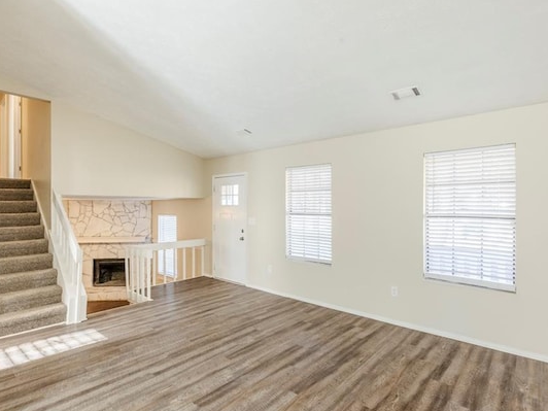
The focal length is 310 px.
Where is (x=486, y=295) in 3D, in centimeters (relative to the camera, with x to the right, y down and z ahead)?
(227, 96, 314)

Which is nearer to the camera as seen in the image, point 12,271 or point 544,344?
point 544,344

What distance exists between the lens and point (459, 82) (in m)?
2.72

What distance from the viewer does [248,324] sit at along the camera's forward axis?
3840 mm

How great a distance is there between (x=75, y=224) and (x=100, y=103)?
14.1 feet

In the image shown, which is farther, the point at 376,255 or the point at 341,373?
the point at 376,255

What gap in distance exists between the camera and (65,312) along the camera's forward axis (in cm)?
397

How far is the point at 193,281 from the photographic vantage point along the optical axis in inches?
238

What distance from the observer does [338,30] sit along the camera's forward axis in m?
2.31

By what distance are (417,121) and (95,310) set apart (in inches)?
280

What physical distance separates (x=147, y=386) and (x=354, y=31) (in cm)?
322

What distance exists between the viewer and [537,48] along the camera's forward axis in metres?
2.19

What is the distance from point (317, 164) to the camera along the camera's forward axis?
184 inches

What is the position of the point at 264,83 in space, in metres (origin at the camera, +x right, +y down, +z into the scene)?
(-0.09, -1.26, 3.24)

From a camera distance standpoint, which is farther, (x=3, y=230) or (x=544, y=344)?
(x=3, y=230)

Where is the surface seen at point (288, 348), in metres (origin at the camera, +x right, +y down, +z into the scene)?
(0.16, 1.49, 3.18)

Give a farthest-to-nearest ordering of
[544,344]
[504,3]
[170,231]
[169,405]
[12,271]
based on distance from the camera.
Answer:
[170,231] → [12,271] → [544,344] → [169,405] → [504,3]

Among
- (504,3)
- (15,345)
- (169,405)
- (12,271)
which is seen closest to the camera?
(504,3)

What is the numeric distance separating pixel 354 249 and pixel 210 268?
11.0 feet

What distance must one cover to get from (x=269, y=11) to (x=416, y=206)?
8.64 feet

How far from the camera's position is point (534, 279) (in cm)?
288

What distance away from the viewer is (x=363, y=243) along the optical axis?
411 cm

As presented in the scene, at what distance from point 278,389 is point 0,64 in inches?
180
